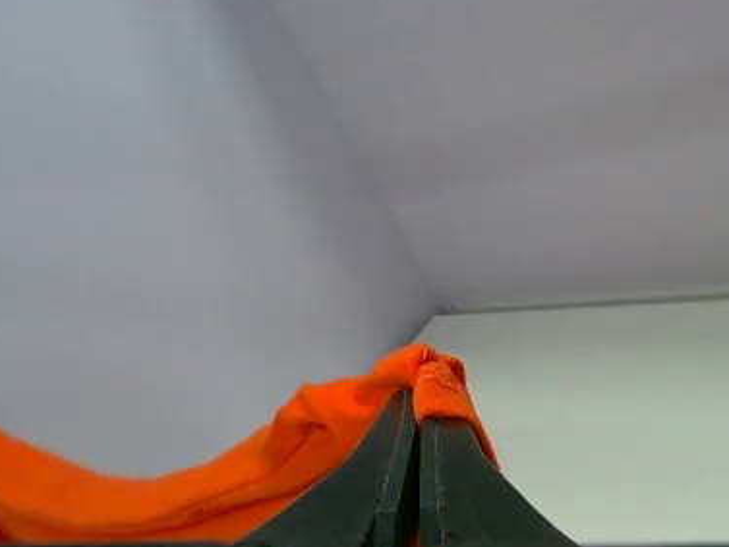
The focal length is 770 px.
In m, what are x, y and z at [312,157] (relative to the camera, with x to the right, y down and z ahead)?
(-0.076, -0.175, 1.182)

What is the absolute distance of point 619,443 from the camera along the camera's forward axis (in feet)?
2.599

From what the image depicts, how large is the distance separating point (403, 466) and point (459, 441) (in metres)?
0.012

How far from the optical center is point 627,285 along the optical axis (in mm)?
1056

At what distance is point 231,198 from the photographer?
108.2 cm

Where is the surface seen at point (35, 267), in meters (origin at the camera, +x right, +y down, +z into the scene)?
(-0.366, -0.006, 0.903)

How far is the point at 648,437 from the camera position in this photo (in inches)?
30.61

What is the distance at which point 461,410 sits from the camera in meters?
0.126

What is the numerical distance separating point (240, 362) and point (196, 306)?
0.327 feet

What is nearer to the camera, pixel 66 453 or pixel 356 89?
pixel 66 453

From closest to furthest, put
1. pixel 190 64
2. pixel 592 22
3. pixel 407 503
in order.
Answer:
1. pixel 407 503
2. pixel 592 22
3. pixel 190 64

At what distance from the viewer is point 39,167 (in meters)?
0.914

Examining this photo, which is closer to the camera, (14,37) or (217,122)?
(14,37)

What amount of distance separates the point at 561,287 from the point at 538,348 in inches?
5.92

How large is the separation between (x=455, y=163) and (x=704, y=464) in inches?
22.47

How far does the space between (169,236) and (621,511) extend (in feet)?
2.114

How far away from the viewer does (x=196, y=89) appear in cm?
105.9

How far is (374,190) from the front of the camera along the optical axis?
4.103 ft

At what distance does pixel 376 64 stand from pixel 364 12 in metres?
0.073

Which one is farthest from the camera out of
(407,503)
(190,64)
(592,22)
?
(190,64)

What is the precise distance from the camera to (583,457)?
80.4 cm

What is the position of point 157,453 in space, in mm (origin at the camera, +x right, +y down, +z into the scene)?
(-256, 225, 979)
